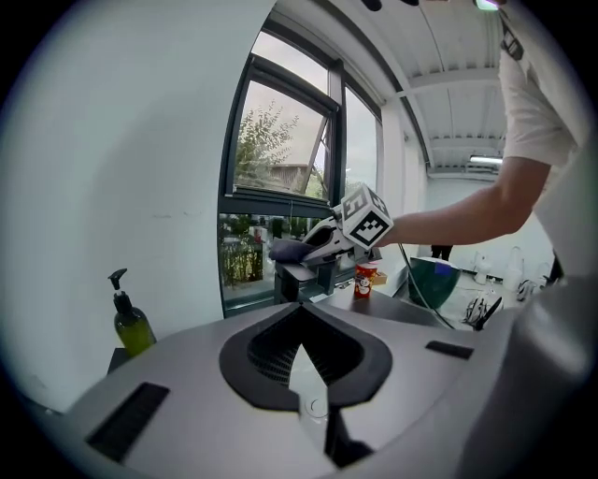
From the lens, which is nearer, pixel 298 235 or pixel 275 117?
pixel 275 117

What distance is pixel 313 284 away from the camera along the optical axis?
1121 millimetres

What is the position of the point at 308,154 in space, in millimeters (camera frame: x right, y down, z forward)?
(61, -554, 877)

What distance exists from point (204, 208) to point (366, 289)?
56.8 centimetres

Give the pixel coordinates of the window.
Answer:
(279, 177)

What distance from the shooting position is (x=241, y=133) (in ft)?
1.94

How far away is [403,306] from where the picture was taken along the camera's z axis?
0.40 metres

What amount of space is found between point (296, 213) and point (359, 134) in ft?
4.15

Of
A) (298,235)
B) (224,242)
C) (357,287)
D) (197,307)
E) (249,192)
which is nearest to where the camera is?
(197,307)

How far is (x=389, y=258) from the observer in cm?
139.5

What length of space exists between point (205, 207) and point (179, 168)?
11.0 centimetres

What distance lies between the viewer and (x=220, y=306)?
0.35 metres

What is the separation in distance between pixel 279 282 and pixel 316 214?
2.196 feet

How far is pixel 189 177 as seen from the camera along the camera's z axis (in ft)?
0.86

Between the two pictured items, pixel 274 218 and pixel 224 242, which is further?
pixel 274 218

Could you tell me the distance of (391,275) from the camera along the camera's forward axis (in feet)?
4.55

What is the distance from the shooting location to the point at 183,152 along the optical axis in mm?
243

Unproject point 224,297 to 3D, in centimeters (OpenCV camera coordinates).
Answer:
(-45.8, 37.5, 76.3)
